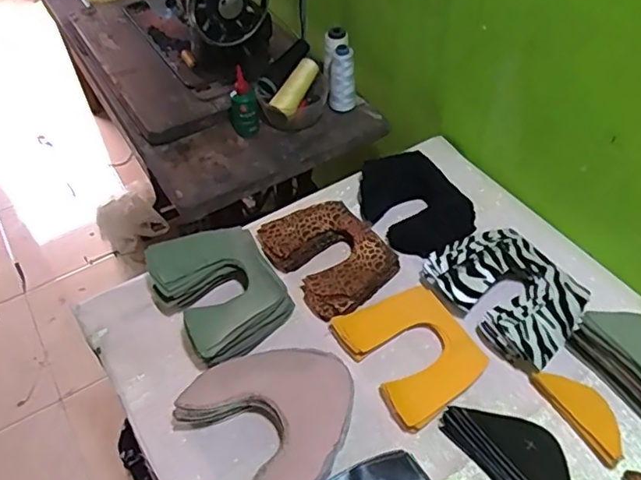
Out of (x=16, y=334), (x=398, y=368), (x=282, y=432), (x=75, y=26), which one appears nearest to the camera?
(x=282, y=432)

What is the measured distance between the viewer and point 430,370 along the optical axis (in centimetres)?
65.5

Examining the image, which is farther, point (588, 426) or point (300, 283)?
point (300, 283)

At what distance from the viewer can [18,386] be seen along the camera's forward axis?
59.66 inches

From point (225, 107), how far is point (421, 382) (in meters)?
0.609

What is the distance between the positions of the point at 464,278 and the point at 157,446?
0.403 meters

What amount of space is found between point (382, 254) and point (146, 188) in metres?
1.294

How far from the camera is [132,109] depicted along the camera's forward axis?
1009mm

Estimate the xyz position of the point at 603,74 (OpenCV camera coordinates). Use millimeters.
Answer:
(314, -184, 644)

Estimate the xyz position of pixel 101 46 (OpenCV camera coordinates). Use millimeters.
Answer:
(-448, -397, 1160)

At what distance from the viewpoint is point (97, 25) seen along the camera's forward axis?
49.30 inches

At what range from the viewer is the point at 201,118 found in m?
0.997

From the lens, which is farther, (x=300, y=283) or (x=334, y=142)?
(x=334, y=142)

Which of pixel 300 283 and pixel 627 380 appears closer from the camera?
pixel 627 380

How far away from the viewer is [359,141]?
981mm

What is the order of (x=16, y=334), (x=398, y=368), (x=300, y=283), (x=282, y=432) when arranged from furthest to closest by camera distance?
(x=16, y=334) > (x=300, y=283) > (x=398, y=368) > (x=282, y=432)

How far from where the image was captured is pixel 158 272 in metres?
0.704

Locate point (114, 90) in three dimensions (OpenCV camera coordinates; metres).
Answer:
(-0.397, -0.287, 1.089)

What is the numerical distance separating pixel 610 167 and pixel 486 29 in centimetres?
24.7

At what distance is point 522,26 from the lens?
0.727m

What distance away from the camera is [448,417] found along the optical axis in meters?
0.608

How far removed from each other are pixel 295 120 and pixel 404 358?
465 millimetres

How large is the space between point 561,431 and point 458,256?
0.229m
